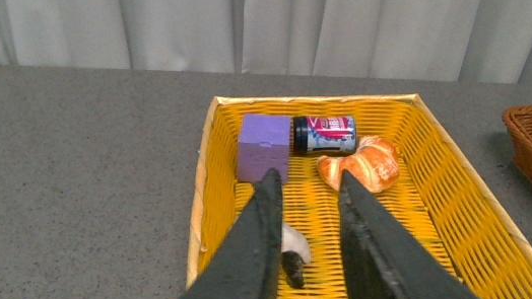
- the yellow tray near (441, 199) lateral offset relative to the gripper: Right 18.3 cm
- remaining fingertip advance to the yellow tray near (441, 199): 25.4 cm
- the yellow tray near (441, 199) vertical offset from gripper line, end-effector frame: Down 24.1 cm
